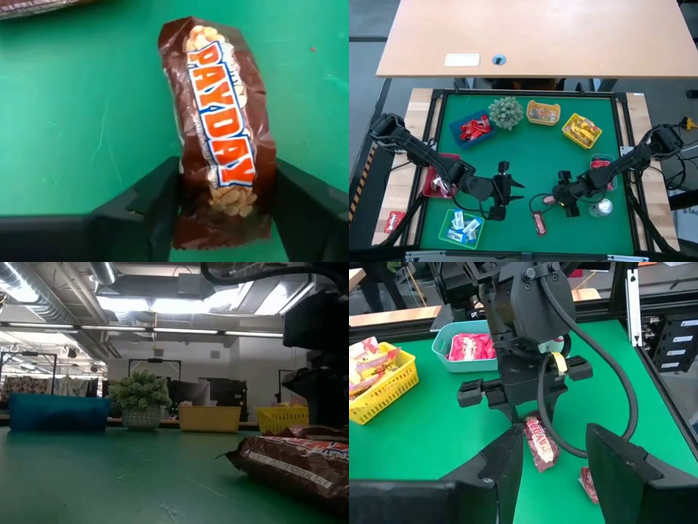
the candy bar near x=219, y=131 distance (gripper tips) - 0.034 metres.
